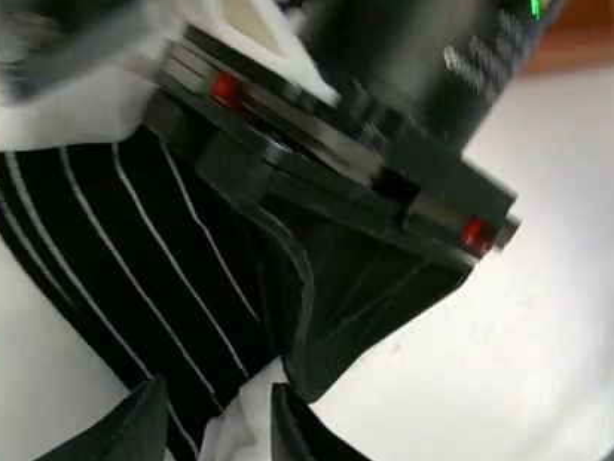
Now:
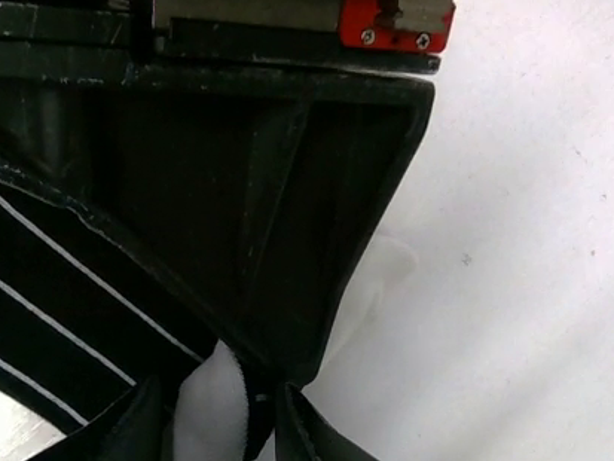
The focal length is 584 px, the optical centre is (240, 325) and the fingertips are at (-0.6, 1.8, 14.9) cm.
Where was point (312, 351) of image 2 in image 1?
[328, 384]
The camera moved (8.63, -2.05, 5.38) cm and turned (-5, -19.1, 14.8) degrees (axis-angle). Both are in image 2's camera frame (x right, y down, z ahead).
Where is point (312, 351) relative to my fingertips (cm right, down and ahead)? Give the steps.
Same point in image 1: (328, 384)
Lens distortion: small
Corrected for the turn = (328, 384) rotated by (5, 19.1, -14.8) degrees = (551, 282)
Parallax in x = 551 - 312 = 239 px
Pixels from centre = 551 - 240 = 311 px
Depth = (focal length · move right - pixels from centre · move ahead) / parallax = (584 · 8.63 - 311 · 5.38) / 239 = (5039.92 - 1673.18) / 239 = 3366.74 / 239 = 14.1 cm
Right of the camera = (x - centre x) · depth / focal length = (312 - 240) · 14.1 / 584 = 1.7 cm
Down from the camera = (y - centre y) · depth / focal length = (351 - 325) · 14.1 / 584 = 0.6 cm
From the fingertips = (right, down, depth) - fingertips = (1.7, 0.6, 14.1) - (-0.6, 1.8, 14.9) = (2.3, -1.2, -0.8) cm
Between the fingers? maybe
